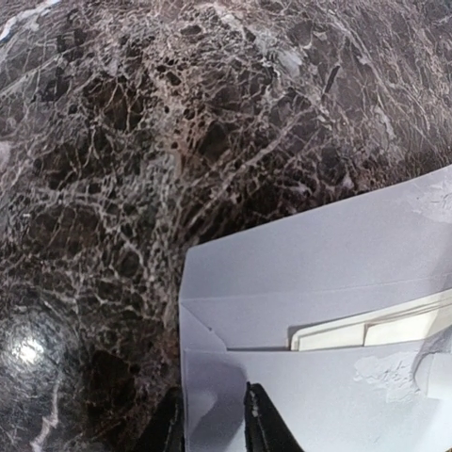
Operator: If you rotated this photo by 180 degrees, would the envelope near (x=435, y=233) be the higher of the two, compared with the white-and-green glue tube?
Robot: no
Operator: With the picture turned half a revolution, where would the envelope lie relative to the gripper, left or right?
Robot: left
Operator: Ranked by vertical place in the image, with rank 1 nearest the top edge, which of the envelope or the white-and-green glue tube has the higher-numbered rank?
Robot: the white-and-green glue tube
